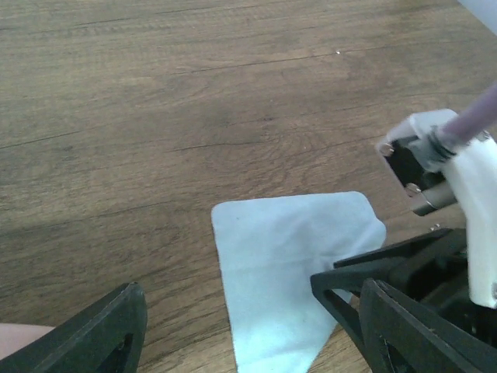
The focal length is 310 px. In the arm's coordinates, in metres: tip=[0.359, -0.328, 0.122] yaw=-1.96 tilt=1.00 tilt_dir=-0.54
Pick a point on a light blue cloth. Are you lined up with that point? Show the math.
Light blue cloth: at (273, 241)
Where the gripper would land if it went straight down: (215, 337)
Offset right in the picture ≈ 0.039 m
Offset up in the picture ≈ 0.065 m
Picture right, in the arm's axes = (cos(yaw), sin(yaw)) = (cos(-1.96), sin(-1.96)) = (-0.379, -0.925)
Picture up, in the arm's axes = (-sin(yaw), cos(yaw)) = (0.925, -0.379)
Move = offset right × picture right + offset up × picture up = 0.039 × (-0.379, -0.925) + 0.065 × (0.925, -0.379) = (0.045, -0.061) m
New position = tip + move = (0.359, -0.328) + (0.045, -0.061) = (0.404, -0.389) m
Length of the move = √(0.045² + (-0.061)²) = 0.076 m
Lined up (within 0.02 m)? 0.076 ≥ 0.02, so no
